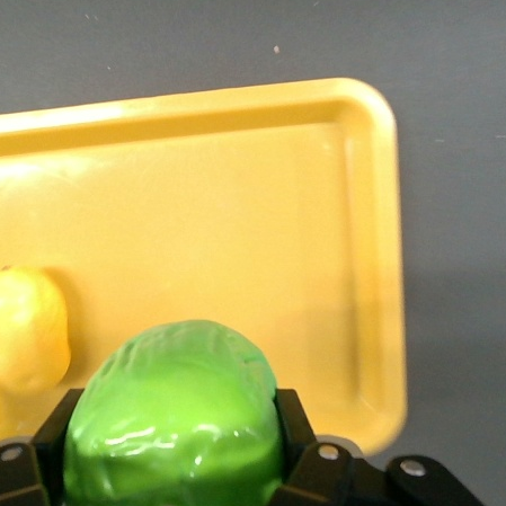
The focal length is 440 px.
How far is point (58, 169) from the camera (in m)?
0.32
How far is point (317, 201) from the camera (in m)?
0.32
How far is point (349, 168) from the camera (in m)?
0.31
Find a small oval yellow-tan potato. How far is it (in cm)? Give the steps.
Pixel: (19, 314)
Opposite edges: (13, 267), (24, 394)
Apparent size = sqrt((24 - 13)**2 + (394 - 267)**2) = 127 px
Real size ~ 8.5 cm
Depth = focal length * real size / apparent size = 440 * 8.5 / 127 = 29.4 cm
